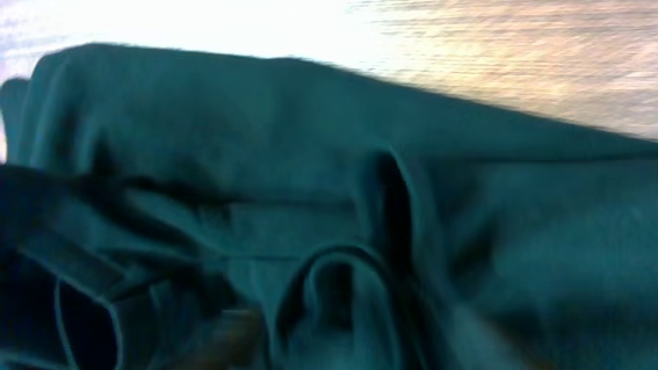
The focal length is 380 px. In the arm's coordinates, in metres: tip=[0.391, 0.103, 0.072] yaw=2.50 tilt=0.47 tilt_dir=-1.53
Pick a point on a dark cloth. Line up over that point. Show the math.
Dark cloth: at (429, 223)
Going straight down, the gripper lands at: (414, 257)
Offset right in the image ≈ 0.006 m
Offset up in the image ≈ 0.014 m
Image right, in the arm's axes = (cos(yaw), sin(yaw)) = (cos(2.50), sin(2.50)) = (-0.801, 0.598)
Image up, in the arm's axes = (-sin(yaw), cos(yaw)) = (-0.598, -0.801)
Move = offset right × image right + offset up × image up = 0.006 × (-0.801, 0.598) + 0.014 × (-0.598, -0.801) = (-0.013, -0.008) m
Goal = tip + move = (0.391, 0.103) + (-0.013, -0.008) = (0.378, 0.095) m
Length of the move = √((-0.013)² + (-0.008)²) = 0.015 m
Lined up before the move (within 0.02 m)? 0.015 < 0.02, so yes
